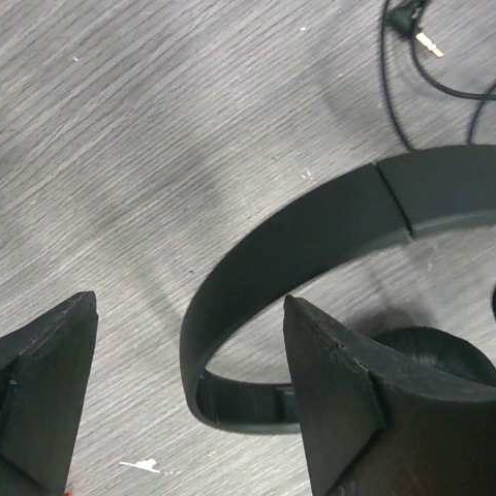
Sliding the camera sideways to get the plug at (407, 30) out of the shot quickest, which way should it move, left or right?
Left

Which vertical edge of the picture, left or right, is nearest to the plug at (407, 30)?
Right

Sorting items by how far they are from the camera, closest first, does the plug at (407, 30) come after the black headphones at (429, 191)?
Yes

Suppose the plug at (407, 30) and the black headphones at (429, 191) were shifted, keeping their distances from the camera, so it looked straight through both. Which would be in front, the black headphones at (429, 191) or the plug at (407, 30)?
The black headphones

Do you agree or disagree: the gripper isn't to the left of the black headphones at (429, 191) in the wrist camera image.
Disagree

